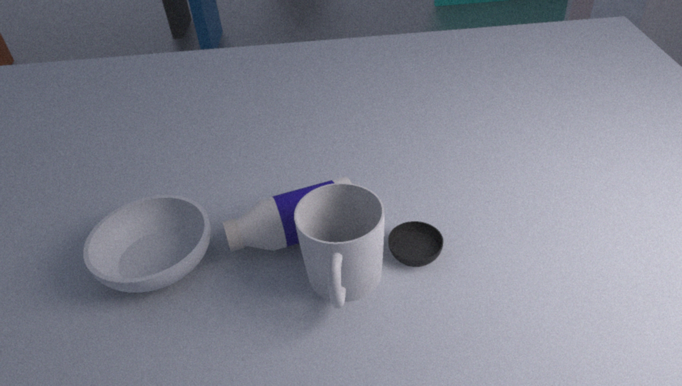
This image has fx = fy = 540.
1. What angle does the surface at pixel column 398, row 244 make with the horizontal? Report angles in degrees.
1°
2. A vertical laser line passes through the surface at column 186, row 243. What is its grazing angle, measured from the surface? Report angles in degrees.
90°
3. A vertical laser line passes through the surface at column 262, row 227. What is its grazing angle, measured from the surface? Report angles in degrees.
34°
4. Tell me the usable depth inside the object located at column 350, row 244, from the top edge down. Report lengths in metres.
0.07 meters
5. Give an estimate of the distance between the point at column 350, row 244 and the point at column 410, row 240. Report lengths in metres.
0.12 meters
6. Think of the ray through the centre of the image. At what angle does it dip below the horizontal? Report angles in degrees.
40°
